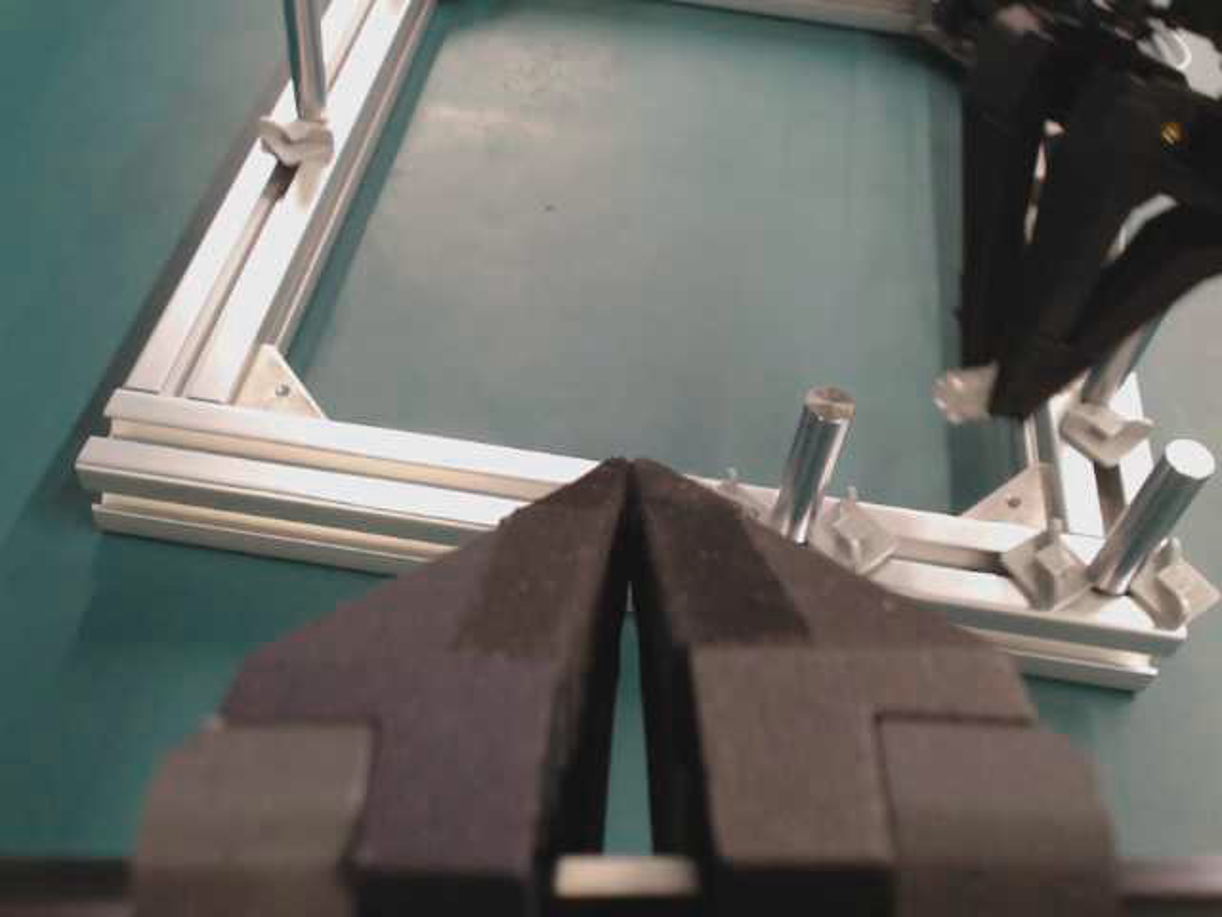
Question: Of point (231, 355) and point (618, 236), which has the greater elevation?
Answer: point (231, 355)

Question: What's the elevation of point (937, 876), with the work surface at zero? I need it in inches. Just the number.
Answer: 9.3

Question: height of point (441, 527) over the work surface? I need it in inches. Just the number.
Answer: 0.9

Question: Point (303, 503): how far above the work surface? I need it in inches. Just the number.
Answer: 1.0

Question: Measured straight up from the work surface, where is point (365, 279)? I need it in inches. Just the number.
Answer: 0.0

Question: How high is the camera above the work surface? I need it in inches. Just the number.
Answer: 11.5

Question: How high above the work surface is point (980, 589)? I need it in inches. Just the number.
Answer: 1.0

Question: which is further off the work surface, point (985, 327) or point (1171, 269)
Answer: point (1171, 269)

